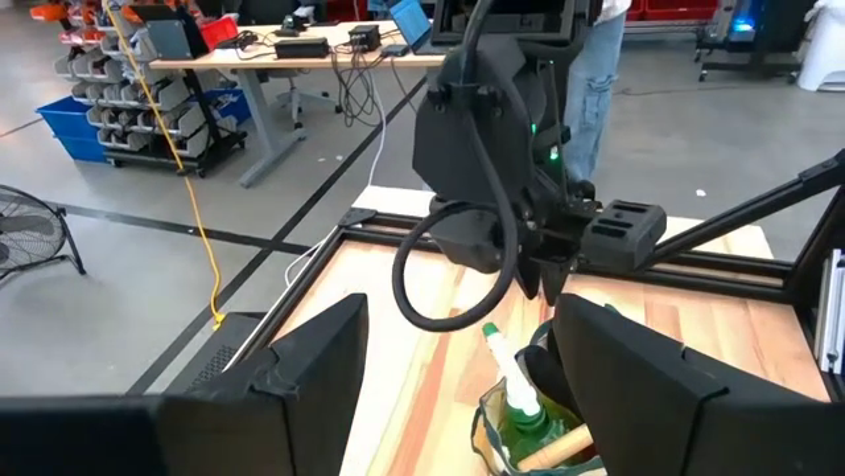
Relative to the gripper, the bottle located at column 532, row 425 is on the right.
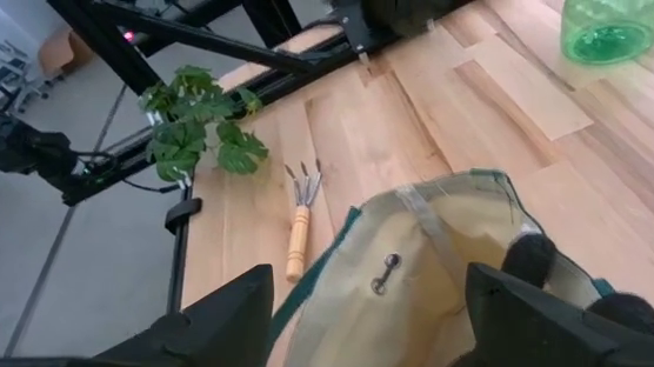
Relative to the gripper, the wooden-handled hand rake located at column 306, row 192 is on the left.
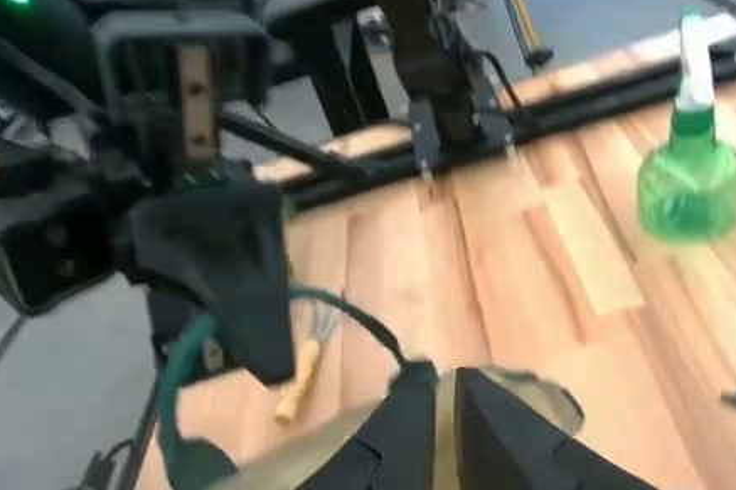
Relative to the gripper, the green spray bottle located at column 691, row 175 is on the right.
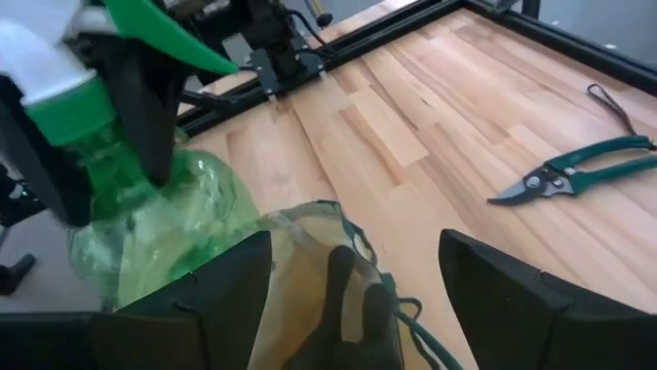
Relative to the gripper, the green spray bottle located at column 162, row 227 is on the left.
